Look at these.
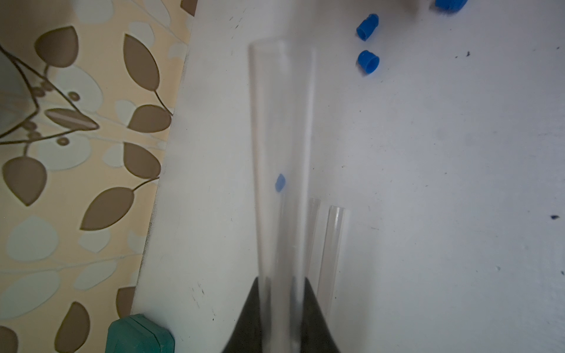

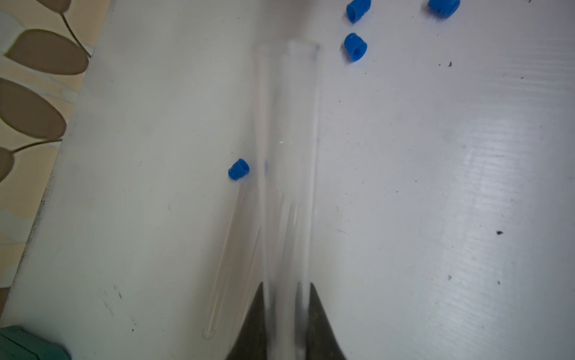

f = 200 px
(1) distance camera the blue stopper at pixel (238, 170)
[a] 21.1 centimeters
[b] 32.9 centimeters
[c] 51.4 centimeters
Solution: [a]
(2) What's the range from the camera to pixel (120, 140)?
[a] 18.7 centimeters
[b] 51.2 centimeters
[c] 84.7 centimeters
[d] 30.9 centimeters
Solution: [d]
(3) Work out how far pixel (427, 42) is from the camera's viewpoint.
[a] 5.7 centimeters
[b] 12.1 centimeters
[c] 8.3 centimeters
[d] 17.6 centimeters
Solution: [d]
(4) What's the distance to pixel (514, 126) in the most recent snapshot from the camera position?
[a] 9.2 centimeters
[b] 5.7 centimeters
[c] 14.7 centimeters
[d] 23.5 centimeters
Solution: [c]
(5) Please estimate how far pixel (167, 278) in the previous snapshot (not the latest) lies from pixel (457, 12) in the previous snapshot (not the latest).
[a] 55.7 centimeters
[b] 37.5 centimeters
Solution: [a]
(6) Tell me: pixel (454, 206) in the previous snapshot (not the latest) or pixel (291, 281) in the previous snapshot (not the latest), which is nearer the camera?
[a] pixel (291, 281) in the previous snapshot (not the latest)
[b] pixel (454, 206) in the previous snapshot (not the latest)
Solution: [a]
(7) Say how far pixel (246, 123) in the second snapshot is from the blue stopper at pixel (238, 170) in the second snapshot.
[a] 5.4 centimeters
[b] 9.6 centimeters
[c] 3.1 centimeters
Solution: [a]
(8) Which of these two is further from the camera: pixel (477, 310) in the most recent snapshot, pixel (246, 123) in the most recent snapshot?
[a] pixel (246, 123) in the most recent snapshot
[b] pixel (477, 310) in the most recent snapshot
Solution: [a]
